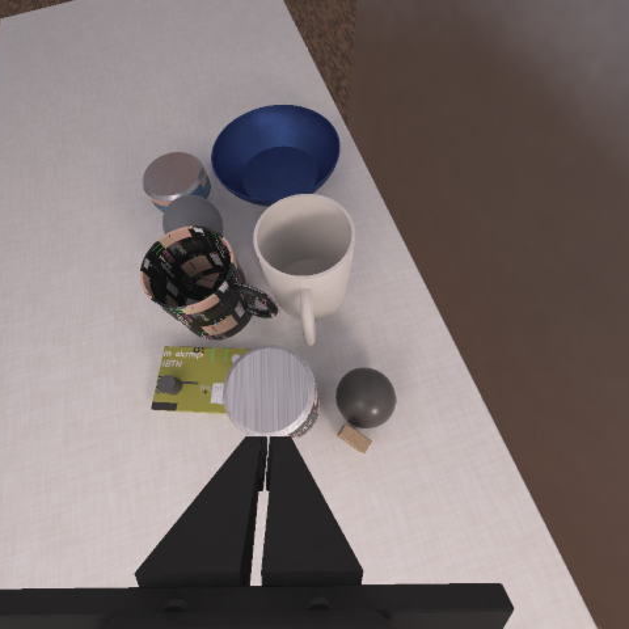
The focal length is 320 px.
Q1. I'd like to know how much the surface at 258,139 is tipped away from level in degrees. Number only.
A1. 49

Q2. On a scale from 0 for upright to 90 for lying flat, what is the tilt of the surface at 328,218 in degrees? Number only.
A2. 1

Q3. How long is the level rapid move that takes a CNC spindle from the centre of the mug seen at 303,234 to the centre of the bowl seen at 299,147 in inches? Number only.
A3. 7.1

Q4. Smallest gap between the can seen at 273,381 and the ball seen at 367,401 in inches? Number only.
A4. 0.6

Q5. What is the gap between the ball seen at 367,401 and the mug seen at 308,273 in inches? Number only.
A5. 1.7

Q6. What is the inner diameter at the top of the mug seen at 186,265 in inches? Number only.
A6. 3.3

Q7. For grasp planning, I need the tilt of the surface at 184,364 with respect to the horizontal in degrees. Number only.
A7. 0

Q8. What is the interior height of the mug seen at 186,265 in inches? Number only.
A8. 3.5

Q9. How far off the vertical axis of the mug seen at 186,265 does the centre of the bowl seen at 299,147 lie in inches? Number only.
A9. 8.1

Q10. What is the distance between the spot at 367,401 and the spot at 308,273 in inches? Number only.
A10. 6.8

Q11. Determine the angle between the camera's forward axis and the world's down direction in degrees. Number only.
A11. 22

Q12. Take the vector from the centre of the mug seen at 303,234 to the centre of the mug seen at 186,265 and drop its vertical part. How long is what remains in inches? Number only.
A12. 4.4

